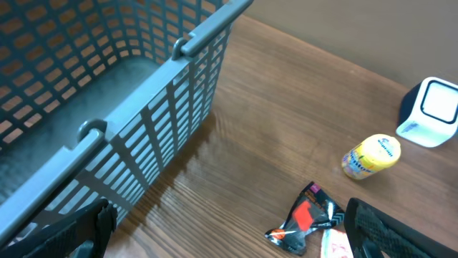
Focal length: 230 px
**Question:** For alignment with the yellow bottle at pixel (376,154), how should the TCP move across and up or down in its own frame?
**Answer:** Right: 246 mm / down: 135 mm

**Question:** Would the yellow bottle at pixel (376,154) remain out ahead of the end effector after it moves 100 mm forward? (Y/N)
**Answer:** Y

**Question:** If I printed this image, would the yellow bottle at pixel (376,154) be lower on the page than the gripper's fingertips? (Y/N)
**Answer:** N

